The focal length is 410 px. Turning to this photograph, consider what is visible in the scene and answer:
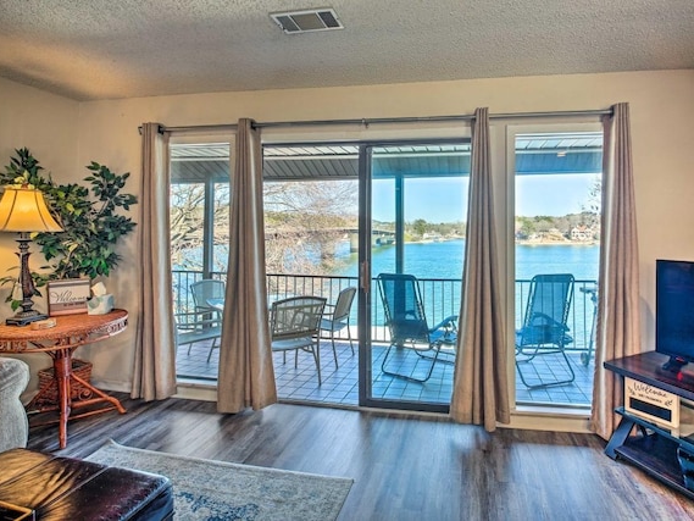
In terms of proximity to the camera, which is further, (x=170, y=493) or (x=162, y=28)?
(x=162, y=28)

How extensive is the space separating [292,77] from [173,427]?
2655 mm

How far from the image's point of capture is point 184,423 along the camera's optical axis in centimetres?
300

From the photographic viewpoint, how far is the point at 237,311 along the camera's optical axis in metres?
3.14

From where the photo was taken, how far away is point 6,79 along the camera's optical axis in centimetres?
315

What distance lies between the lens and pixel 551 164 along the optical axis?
297cm

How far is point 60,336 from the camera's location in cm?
266

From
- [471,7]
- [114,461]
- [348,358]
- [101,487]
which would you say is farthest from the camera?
[348,358]

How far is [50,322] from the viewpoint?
275cm

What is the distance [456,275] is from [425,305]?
345mm

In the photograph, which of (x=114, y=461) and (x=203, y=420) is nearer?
(x=114, y=461)

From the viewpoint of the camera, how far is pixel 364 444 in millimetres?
2654

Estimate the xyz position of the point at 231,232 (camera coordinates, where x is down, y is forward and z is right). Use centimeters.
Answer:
(-21, 314, -88)

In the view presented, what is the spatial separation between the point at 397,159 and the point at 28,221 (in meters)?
2.56

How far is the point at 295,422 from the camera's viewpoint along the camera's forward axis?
2999mm

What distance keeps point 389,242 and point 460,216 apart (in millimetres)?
576

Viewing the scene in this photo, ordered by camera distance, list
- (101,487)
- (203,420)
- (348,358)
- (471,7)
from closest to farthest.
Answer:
(101,487), (471,7), (203,420), (348,358)

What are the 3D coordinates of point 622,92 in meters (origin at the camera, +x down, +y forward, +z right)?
(-1.15, 2.71, 1.89)

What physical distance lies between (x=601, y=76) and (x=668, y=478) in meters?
2.51

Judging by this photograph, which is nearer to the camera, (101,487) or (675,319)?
(101,487)

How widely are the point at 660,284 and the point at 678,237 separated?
0.47 metres

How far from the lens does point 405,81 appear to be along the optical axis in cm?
296

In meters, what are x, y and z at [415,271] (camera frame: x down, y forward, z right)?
(0.09, 3.17, 0.54)
